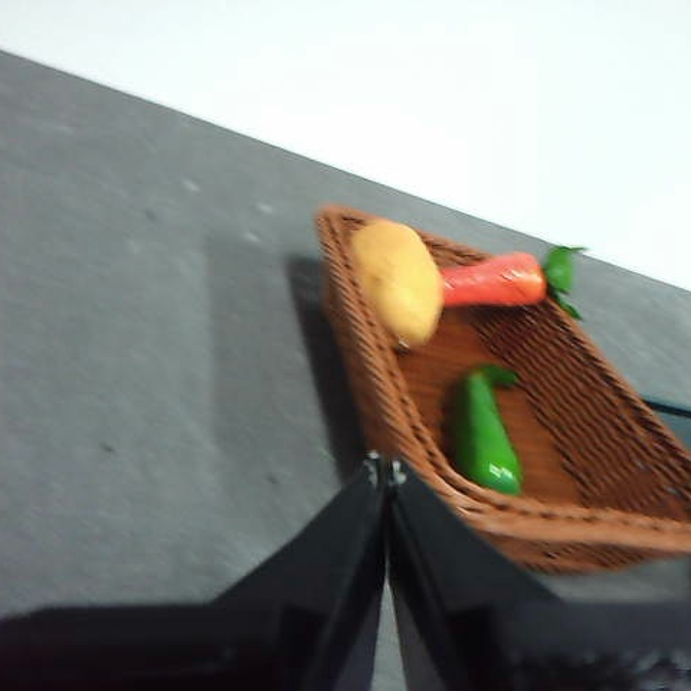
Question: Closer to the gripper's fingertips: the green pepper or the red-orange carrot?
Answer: green pepper

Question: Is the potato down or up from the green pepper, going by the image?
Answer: up

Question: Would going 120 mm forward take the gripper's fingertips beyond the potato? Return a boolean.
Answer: false

